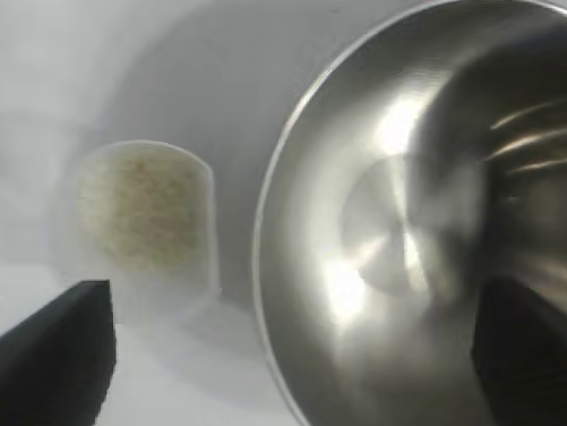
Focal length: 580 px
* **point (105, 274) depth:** 12.0 inches
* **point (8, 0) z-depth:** 11.0 inches
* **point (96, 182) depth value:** 11.6 inches
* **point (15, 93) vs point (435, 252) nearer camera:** point (15, 93)
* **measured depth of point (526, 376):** 4.0 inches
